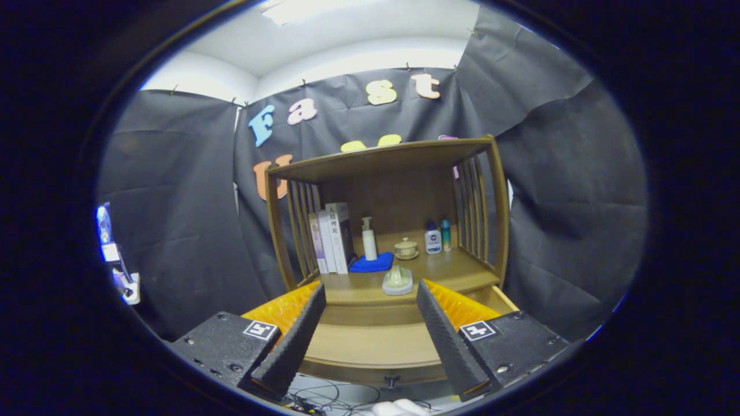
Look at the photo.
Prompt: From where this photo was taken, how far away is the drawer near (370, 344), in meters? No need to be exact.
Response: ~0.32 meters.

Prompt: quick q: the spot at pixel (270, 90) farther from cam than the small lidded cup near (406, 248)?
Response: Yes.

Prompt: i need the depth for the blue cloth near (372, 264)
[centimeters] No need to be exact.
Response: ~59 centimeters.

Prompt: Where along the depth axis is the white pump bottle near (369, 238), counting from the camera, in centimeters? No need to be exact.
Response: ~67 centimeters.

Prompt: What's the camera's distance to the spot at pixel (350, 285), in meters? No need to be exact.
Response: ~0.48 meters.

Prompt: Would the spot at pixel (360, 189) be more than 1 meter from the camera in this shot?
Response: No.

